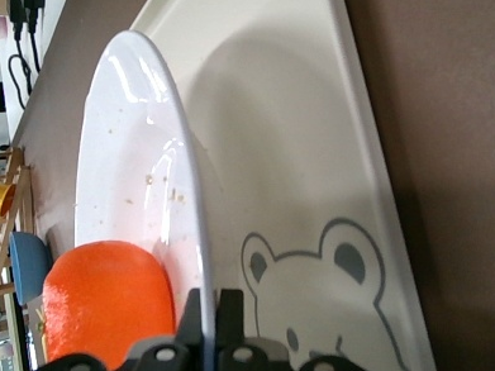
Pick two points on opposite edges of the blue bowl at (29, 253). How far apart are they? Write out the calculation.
True span ≈ 11.4 cm
Opposite edges: (29, 233), (35, 296)
Apparent span = √((35 - 29)² + (296 - 233)²) = 63 px
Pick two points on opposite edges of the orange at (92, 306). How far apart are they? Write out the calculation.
True span ≈ 5.7 cm
Opposite edges: (43, 310), (171, 300)
Apparent span = √((171 - 43)² + (310 - 300)²) = 128 px
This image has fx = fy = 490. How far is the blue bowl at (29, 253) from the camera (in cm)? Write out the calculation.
Depth = focal length × true span / apparent span = 490 × 11.4 / 63 = 88.7 cm
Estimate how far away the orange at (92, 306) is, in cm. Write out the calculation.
Depth = focal length × true span / apparent span = 490 × 5.7 / 128 = 21.8 cm
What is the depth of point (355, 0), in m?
0.17
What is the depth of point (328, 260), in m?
0.20
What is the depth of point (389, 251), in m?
0.17
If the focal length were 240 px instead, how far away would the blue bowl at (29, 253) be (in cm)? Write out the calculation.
Depth = focal length × true span / apparent span = 240 × 11.4 / 63 = 43.4 cm
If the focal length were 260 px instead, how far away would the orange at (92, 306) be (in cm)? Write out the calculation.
Depth = focal length × true span / apparent span = 260 × 5.7 / 128 = 11.6 cm
